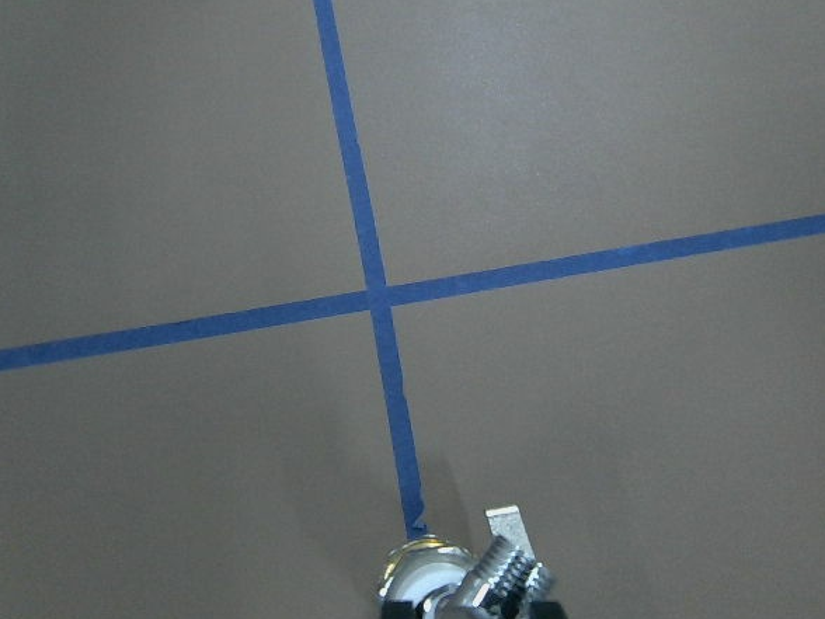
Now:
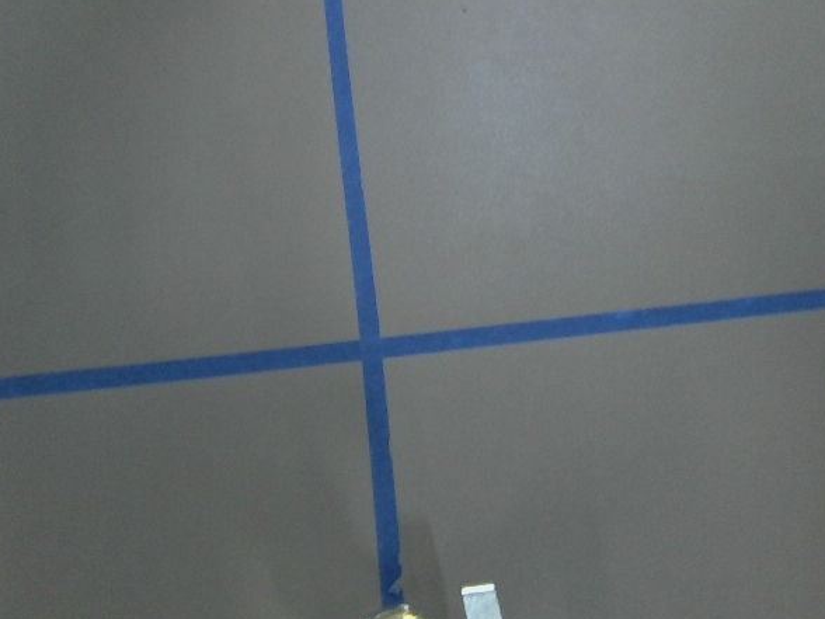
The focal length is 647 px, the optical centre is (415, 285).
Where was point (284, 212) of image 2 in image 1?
[283, 171]
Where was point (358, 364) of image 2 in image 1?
[367, 313]
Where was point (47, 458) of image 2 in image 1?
[63, 423]
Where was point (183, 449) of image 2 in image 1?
[198, 407]
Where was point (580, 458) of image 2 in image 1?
[592, 392]
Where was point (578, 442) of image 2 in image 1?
[589, 377]
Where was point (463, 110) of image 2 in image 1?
[454, 61]
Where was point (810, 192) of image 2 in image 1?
[802, 122]
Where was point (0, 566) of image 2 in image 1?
[24, 531]
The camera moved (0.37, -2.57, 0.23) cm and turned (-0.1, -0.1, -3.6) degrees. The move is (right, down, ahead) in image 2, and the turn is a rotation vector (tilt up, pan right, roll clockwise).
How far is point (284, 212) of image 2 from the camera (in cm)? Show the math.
Same point in image 1: (283, 171)
Lens distortion: small
With the camera's turn undone = (283, 171) rotated by (0.1, 0.1, 3.6) degrees = (292, 162)
Parallax in y = 162 - 212 = -50 px
Pixels from centre = 162 - 285 = -123 px
Depth = (focal length * move down - pixels from centre * move ahead) / parallax = (647 * (-2.57) - (-123) * 0.23) / (-50) = (-1662.79 - (-28.29)) / (-50) = -1634.5 / (-50) = 32.7 cm
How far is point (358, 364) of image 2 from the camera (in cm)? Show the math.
Same point in image 1: (367, 313)
Lens distortion: small
With the camera's turn undone = (367, 313) rotated by (0.1, 0.1, 3.6) degrees = (367, 309)
Parallax in y = 309 - 364 = -55 px
Pixels from centre = 309 - 285 = 24 px
Depth = (focal length * move down - pixels from centre * move ahead) / parallax = (647 * (-2.57) - 24 * 0.23) / (-55) = (-1662.79 - 5.52) / (-55) = -1668.31 / (-55) = 30.3 cm
